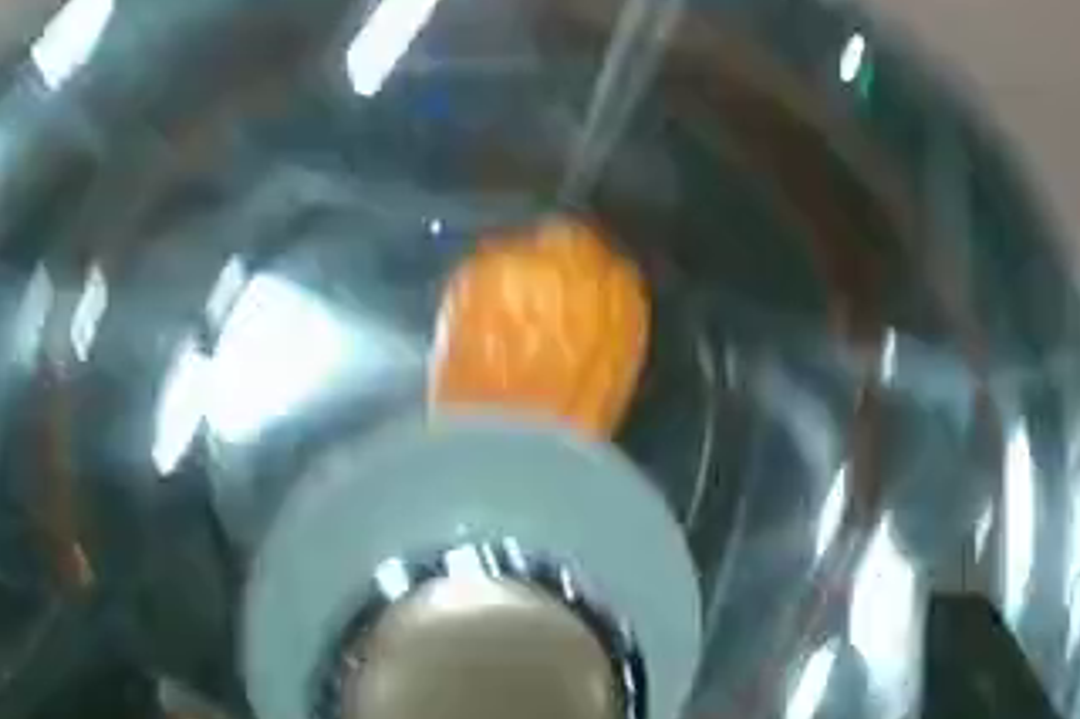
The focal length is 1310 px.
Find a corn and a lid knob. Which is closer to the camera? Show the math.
Corn: at (531, 318), depth ≈ 27.5 cm
Lid knob: at (474, 703), depth ≈ 17.0 cm
Depths: 17.0 < 27.5
Closer: lid knob
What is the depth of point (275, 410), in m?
0.29
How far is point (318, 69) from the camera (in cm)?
25.4
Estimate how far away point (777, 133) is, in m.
0.27
